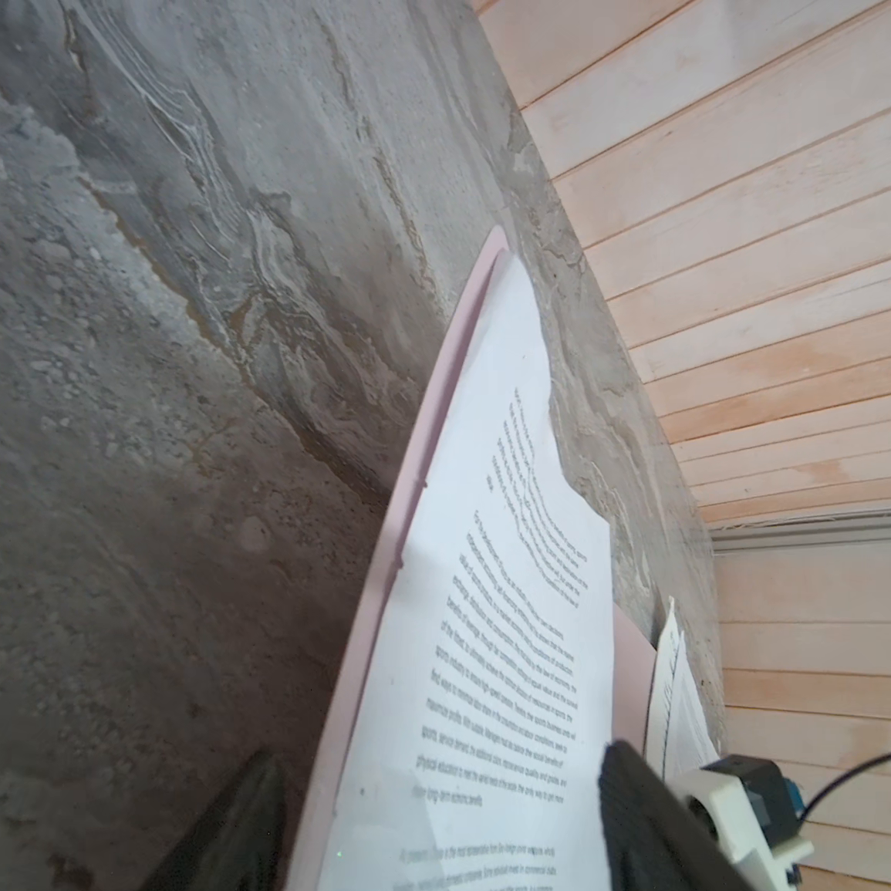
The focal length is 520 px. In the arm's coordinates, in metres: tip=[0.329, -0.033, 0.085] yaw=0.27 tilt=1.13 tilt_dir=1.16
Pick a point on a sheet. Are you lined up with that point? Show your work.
Sheet: pixel (494, 548)
Spot straight below the gripper: (204, 743)
Error right in the picture ~ 0.075 m
Error up in the picture ~ 0.054 m
Picture right, in the arm's axes = (cos(yaw), sin(yaw)) = (cos(0.27), sin(0.27)) = (0.964, 0.267)
Picture up, in the arm's axes = (-sin(yaw), cos(yaw)) = (-0.267, 0.964)
Move = error right * picture right + error up * picture up = 0.075 * (0.964, 0.267) + 0.054 * (-0.267, 0.964) = (0.058, 0.072) m
Target = tip + move = (0.329, -0.033) + (0.058, 0.072) = (0.387, 0.039) m
Distance to move = sqrt(0.058**2 + 0.072**2) = 0.092 m
Lined up (within 0.02 m)? 0.092 >= 0.02, so no
